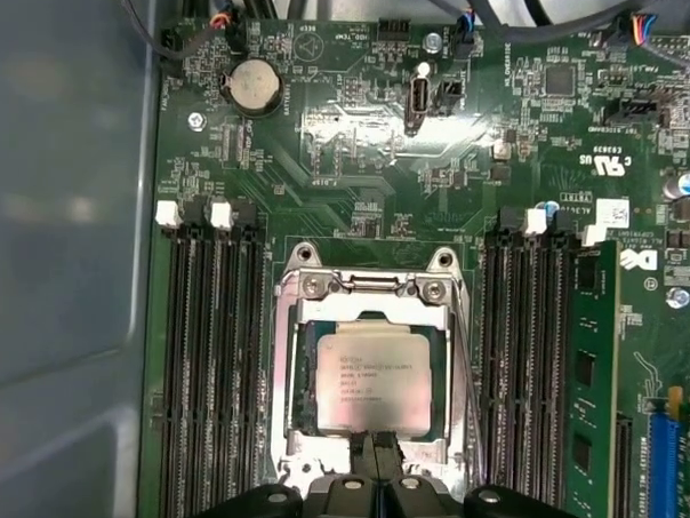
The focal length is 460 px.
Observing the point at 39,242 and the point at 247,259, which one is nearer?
the point at 39,242

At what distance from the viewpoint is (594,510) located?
5.94 inches

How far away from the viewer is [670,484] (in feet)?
0.54

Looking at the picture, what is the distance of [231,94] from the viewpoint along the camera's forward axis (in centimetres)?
17.9

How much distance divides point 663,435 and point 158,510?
0.20 metres

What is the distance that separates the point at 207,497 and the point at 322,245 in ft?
0.36

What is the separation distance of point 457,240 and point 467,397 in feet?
0.20

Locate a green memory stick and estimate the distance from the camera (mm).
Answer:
(586, 387), 159 mm

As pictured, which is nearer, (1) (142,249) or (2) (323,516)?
(2) (323,516)

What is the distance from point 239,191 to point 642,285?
165 millimetres

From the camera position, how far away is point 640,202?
179 millimetres

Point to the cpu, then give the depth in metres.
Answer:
[371, 380], 0.170 metres

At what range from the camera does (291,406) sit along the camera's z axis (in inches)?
6.97

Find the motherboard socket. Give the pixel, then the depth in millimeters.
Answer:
[288,364], 178 millimeters

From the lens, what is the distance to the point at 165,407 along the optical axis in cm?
17.7

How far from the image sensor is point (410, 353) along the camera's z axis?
0.17 meters

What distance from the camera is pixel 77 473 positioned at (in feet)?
0.48

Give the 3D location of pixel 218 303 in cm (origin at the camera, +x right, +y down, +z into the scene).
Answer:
(-5.0, 1.8, 17.8)

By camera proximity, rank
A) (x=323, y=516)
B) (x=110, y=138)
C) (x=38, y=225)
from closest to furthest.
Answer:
(x=323, y=516)
(x=38, y=225)
(x=110, y=138)

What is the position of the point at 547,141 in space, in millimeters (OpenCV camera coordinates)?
(81, -47, 181)
